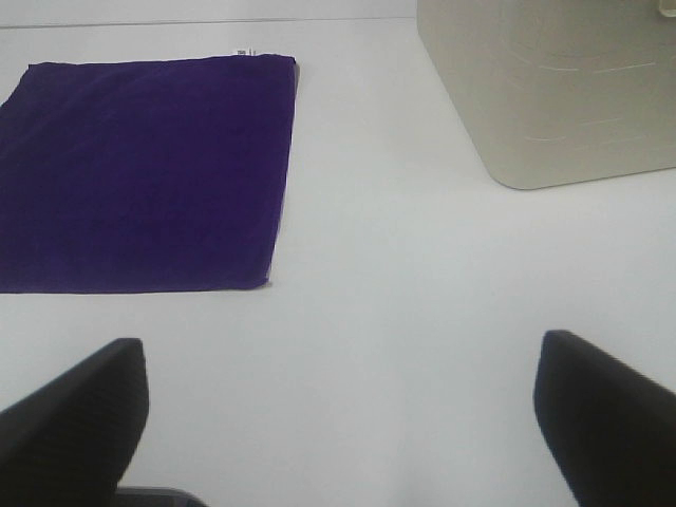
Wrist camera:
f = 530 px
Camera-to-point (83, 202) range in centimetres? 46.5
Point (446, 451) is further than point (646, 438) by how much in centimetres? 24.7
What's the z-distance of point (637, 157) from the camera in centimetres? 46.1
